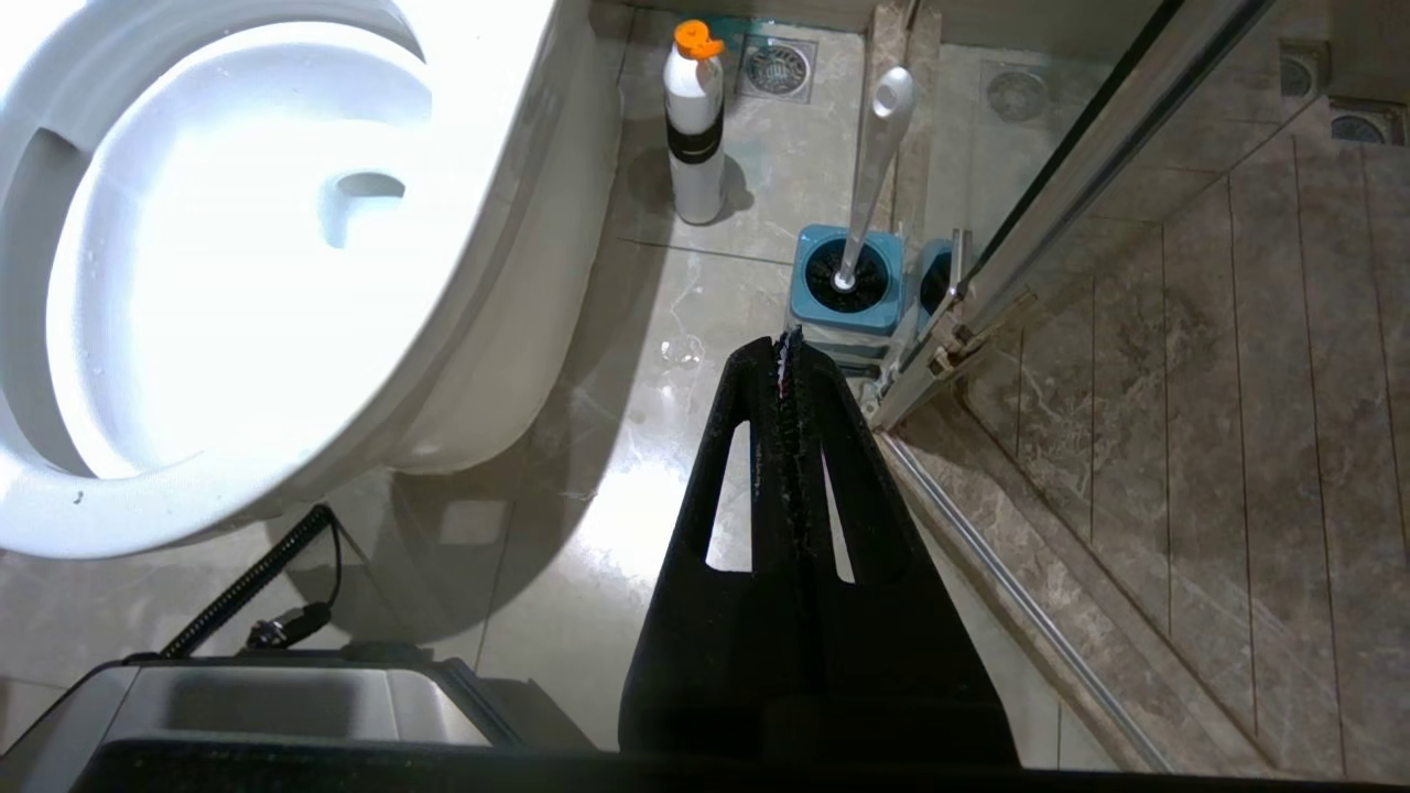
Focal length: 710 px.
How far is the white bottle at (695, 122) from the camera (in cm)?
71.0
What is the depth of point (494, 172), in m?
0.440
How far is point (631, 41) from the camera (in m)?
0.968
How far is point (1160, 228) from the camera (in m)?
0.827
